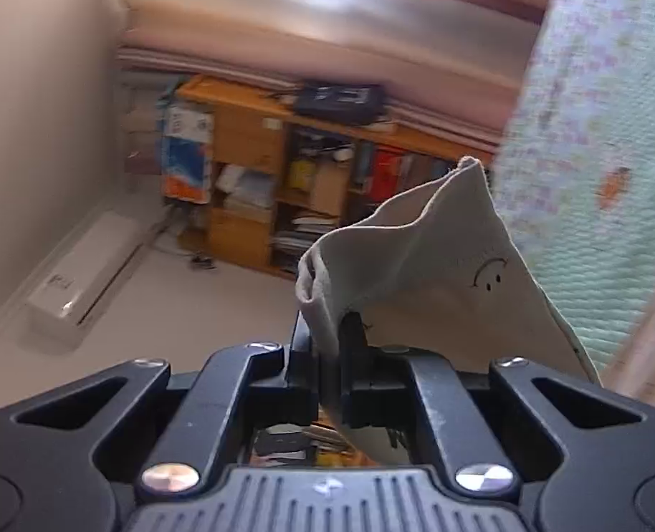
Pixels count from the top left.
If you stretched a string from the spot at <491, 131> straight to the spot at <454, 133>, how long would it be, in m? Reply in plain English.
Estimated: 0.17 m.
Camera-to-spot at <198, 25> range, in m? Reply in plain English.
Estimated at 2.43 m.
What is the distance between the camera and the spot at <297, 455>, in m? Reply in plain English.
I'd say 2.09 m.
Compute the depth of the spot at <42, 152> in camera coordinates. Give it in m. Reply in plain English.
I'd estimate 2.31 m.
